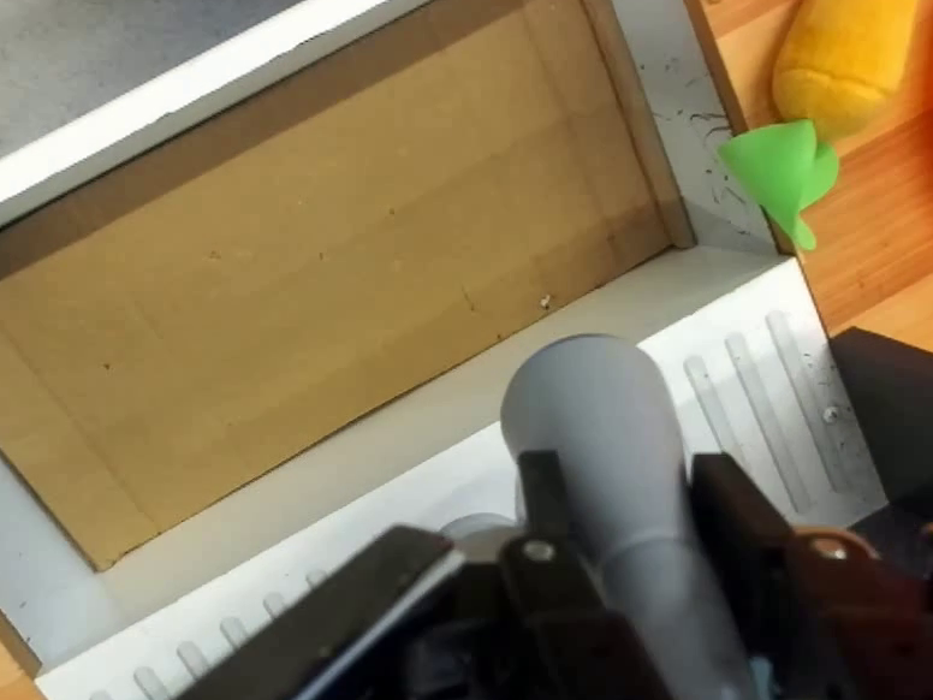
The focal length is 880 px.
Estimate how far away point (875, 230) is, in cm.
33.8
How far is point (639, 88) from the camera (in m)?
0.39
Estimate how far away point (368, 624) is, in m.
0.11
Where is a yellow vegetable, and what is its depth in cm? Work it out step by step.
Location: (841, 63)
Edges: (785, 43), (903, 69)
Size in pixels = √((903 − 785)² + (69 − 43)²) = 121 px
Physical size ≈ 3.8 cm
Distance from the camera = focal length × physical size ÷ size in pixels = 880 × 3.8 ÷ 121 = 27.6 cm
